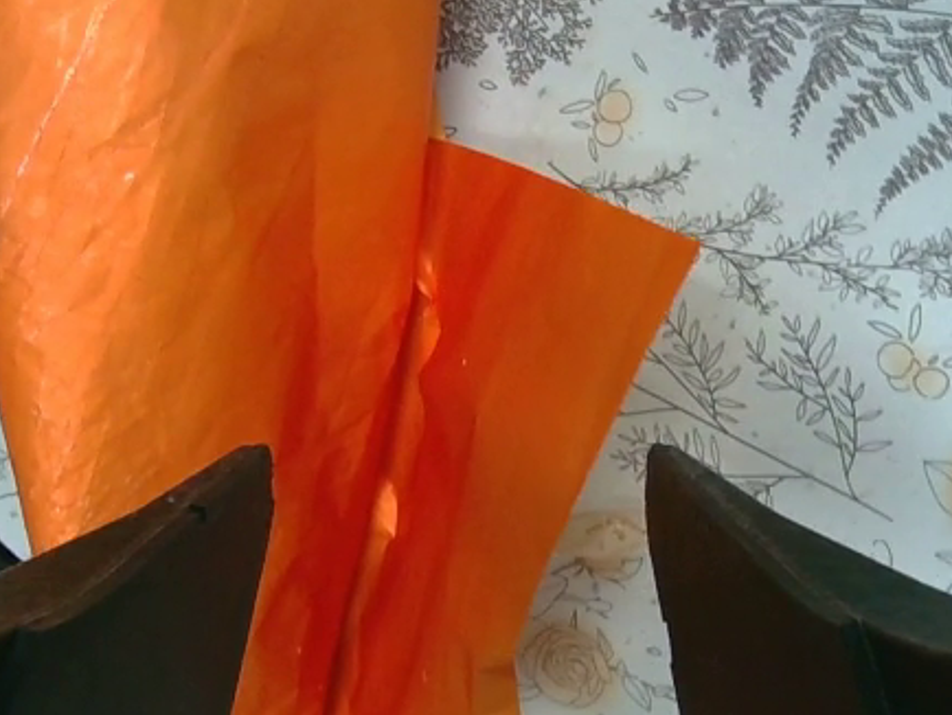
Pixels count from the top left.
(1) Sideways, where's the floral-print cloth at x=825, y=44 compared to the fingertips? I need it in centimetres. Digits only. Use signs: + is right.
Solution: +9.8
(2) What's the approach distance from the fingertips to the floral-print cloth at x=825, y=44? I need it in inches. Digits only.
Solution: 5.1
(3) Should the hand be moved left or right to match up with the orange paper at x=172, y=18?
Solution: left
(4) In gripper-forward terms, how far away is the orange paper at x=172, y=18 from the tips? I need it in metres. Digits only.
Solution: 0.096
